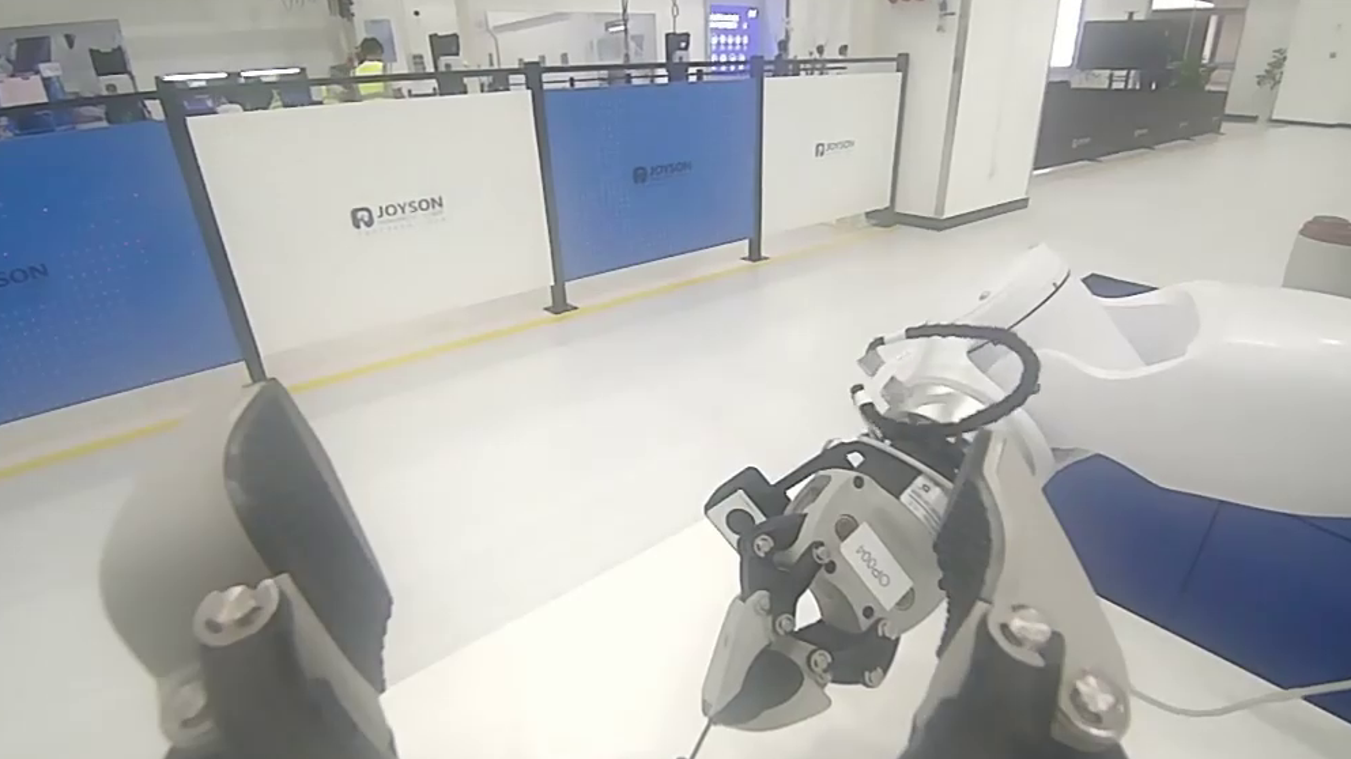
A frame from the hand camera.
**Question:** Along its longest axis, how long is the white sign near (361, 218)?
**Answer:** 1.38 metres, roughly.

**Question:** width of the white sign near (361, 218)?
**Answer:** Something like 0.95 metres.

